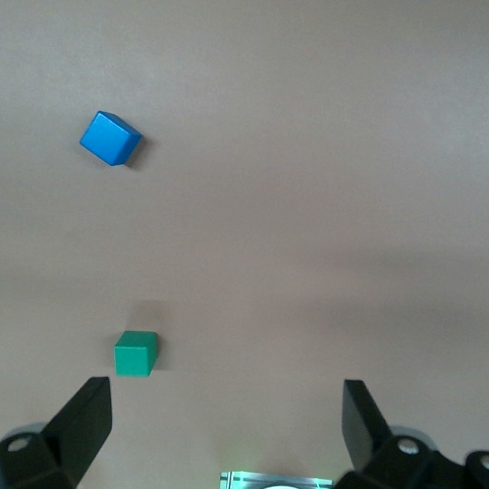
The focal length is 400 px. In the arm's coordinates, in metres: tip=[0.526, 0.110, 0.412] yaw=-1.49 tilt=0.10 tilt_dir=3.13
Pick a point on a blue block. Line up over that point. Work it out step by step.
Blue block: at (110, 139)
Where the gripper would land: (249, 225)
Gap right in the image ≈ -0.170 m
Gap up in the image ≈ 0.121 m
Image right, in the arm's axes = (cos(yaw), sin(yaw)) = (cos(-1.49), sin(-1.49)) = (0.081, -0.997)
Image up, in the arm's axes = (-sin(yaw), cos(yaw)) = (0.997, 0.081)
Move = gap right × image right + gap up × image up = -0.170 × (0.081, -0.997) + 0.121 × (0.997, 0.081) = (0.107, 0.179) m
Target = tip + move = (0.526, 0.110) + (0.107, 0.179) = (0.633, 0.289) m
Length of the move = √(0.107² + 0.179²) = 0.209 m
Lined up before moving (within 0.02 m)? 0.209 ≥ 0.02, so no
